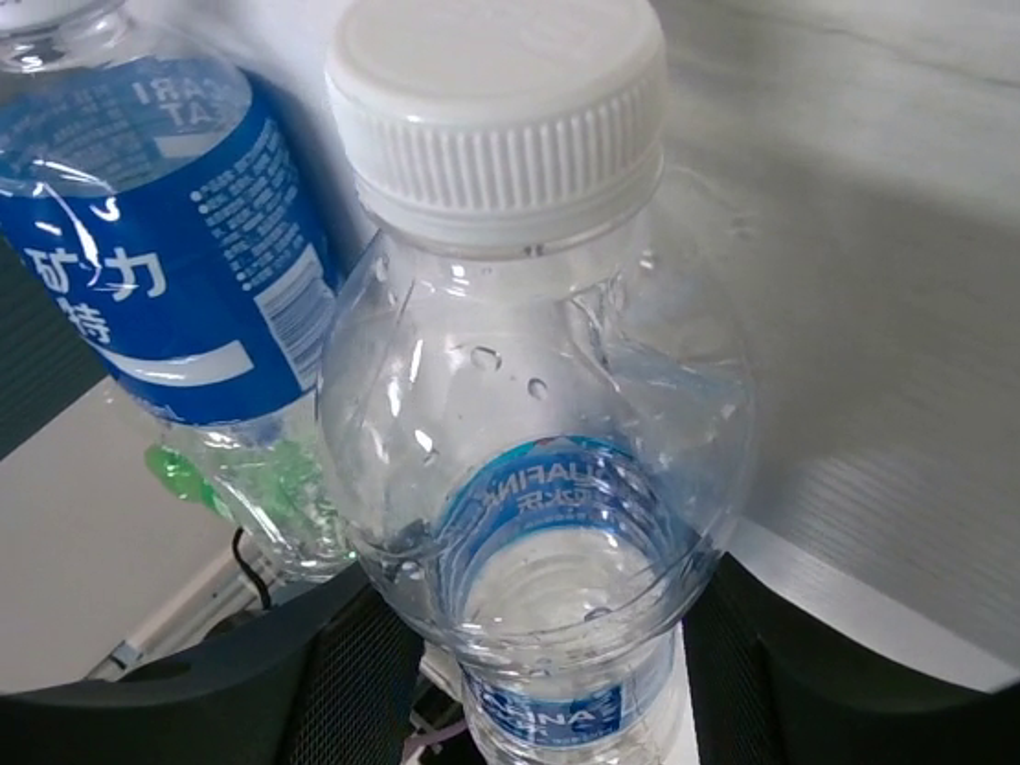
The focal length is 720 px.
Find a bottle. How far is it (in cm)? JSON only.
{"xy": [157, 206], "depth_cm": 14.2}
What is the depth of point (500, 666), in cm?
10.5
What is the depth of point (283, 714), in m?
0.076
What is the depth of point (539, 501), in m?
0.094
